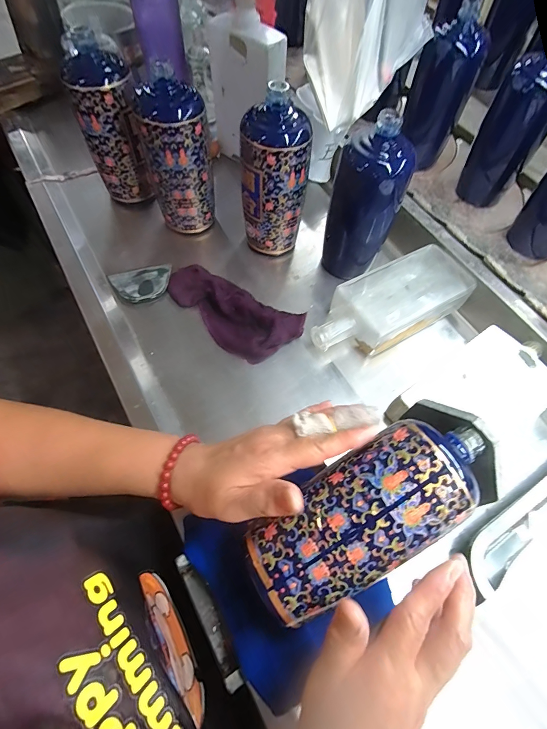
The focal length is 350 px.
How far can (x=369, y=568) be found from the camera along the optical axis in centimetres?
21.8

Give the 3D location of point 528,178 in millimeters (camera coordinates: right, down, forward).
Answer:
(421, -307, 574)

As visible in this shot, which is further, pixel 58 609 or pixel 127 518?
pixel 127 518

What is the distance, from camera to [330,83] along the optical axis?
0.390 meters

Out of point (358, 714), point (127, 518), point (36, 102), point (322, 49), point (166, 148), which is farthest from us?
point (36, 102)

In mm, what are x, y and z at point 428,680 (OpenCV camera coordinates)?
(89, 181, 188)

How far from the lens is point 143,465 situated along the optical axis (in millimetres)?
268

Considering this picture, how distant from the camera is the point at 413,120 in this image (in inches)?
21.42

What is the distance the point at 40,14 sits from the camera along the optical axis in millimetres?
650

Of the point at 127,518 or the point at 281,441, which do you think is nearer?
the point at 281,441

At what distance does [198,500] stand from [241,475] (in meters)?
0.039

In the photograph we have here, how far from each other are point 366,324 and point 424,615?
292 mm

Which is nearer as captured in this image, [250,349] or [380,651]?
[380,651]

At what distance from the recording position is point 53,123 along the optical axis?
68.4cm

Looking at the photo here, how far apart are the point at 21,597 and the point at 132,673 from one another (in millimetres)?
84

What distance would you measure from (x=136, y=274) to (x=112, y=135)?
0.174 m

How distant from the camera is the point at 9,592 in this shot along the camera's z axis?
0.602ft

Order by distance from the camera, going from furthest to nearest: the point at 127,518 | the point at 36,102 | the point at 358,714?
the point at 36,102, the point at 127,518, the point at 358,714

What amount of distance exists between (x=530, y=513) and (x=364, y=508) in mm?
241

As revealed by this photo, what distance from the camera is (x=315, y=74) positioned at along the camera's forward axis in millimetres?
388

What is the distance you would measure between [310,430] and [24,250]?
4.629 ft

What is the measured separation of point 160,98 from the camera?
0.404 m

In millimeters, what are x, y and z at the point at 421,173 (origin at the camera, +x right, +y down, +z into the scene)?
(249, -317, 588)
